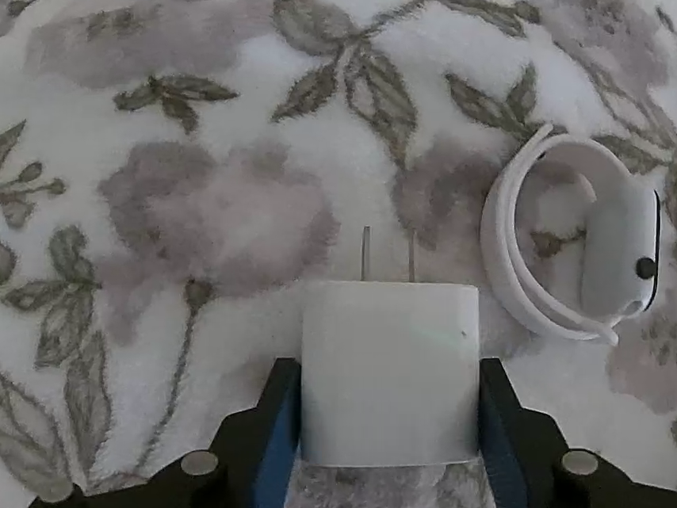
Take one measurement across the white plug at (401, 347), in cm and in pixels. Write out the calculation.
Actual span: about 4.1 cm
Edges: (302, 347), (479, 347)
Span in the image = 479 - 302 = 177 px
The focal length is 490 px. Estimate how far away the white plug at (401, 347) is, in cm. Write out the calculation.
Distance = focal length * actual span / span in the image = 490 * 4.1 / 177 = 11.4 cm
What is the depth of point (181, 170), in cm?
13.0
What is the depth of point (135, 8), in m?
0.12
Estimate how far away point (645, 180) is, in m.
0.16
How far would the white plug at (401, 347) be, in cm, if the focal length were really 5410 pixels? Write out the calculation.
Distance = focal length * actual span / span in the image = 5410 * 4.1 / 177 = 125.3 cm
